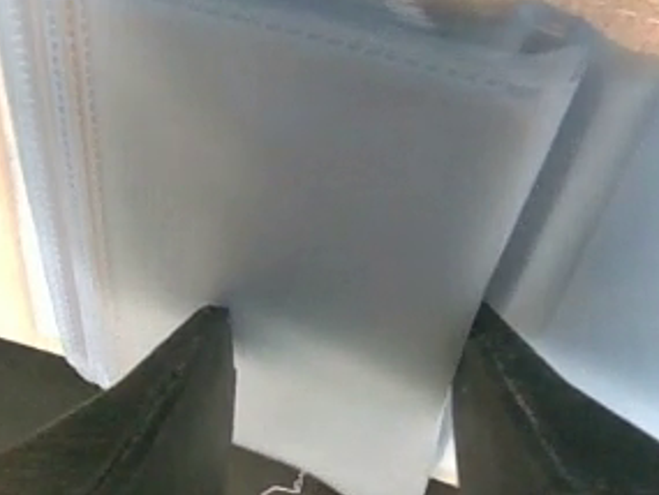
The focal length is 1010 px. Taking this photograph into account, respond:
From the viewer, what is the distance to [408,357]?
0.144 m

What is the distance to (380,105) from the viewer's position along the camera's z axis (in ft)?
0.373

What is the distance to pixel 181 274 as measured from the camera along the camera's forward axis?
146 mm

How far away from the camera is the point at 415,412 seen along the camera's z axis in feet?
0.501

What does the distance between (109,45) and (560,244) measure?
0.062 m

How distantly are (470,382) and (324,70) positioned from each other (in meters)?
0.042

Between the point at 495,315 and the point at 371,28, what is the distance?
0.157 ft

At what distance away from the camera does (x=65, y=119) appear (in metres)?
0.133

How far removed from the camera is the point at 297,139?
0.121m

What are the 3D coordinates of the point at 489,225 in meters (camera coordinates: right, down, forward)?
(0.020, -0.003, 0.122)

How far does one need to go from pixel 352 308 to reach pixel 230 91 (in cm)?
3.7

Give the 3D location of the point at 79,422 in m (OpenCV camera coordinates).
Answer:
(-0.024, 0.017, 0.100)

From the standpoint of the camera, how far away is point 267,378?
0.156 m

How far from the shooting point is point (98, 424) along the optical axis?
0.324ft

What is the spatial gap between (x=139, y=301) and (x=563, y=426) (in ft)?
0.253

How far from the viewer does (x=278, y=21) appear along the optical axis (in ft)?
0.364

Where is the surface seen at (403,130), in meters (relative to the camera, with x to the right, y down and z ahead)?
(0.009, -0.014, 0.115)

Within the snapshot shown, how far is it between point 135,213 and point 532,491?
2.99 inches
